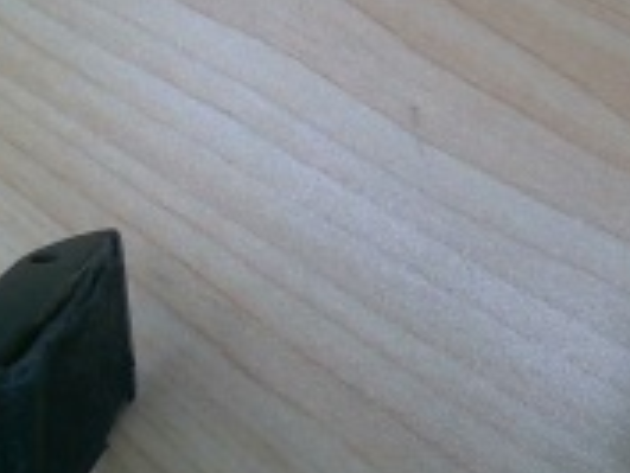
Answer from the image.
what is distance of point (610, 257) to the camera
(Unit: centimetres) 10.9 centimetres
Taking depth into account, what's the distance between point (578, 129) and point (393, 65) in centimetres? 3.2 centimetres
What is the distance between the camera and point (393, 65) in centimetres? 12.7 centimetres
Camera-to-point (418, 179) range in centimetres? 11.7 centimetres
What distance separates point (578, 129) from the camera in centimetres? 12.0 centimetres
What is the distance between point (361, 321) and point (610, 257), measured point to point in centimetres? 3.7 centimetres
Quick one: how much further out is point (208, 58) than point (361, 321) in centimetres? 2.3 centimetres
